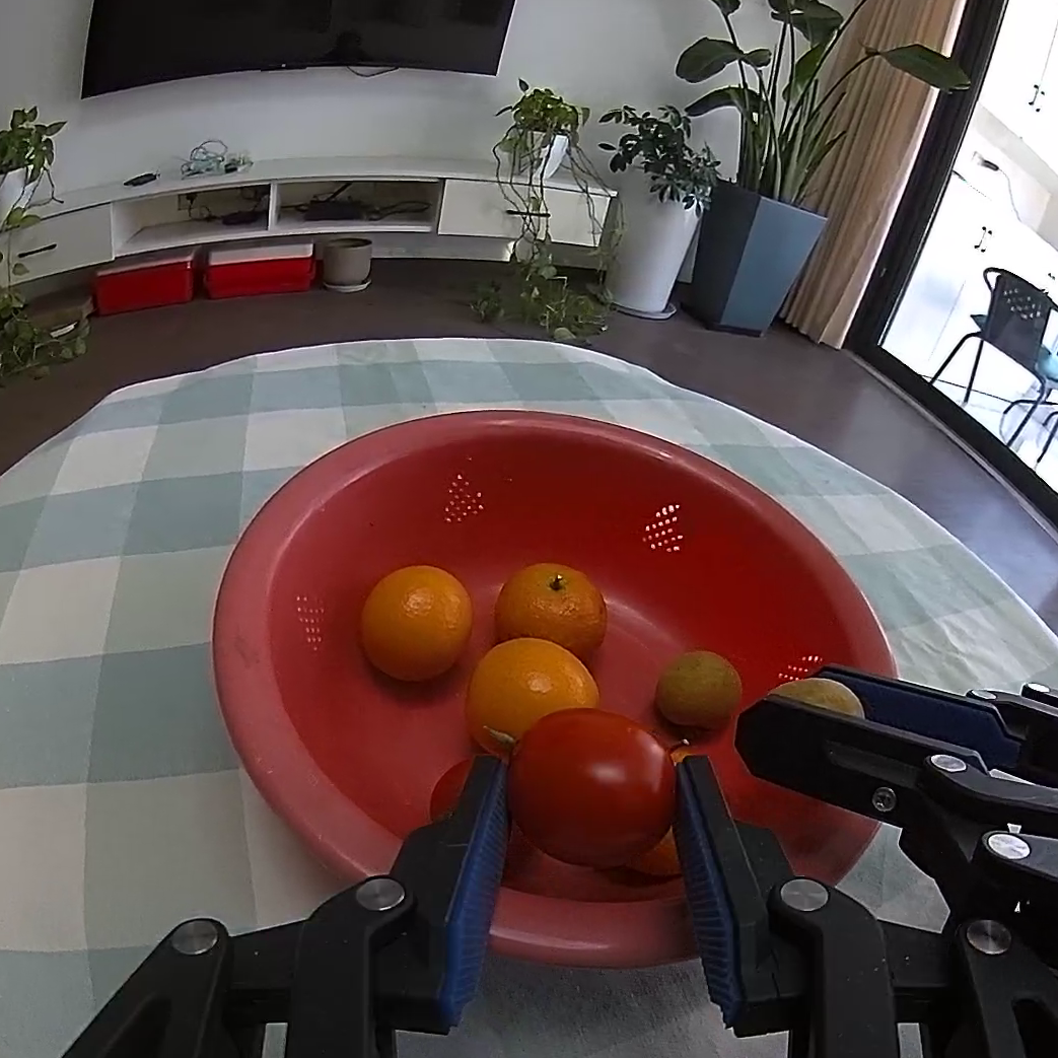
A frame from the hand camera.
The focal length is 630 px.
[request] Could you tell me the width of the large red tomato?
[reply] Around 1.2 in
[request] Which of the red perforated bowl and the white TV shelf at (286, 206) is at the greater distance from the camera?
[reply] The white TV shelf
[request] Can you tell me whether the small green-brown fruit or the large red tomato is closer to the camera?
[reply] The large red tomato
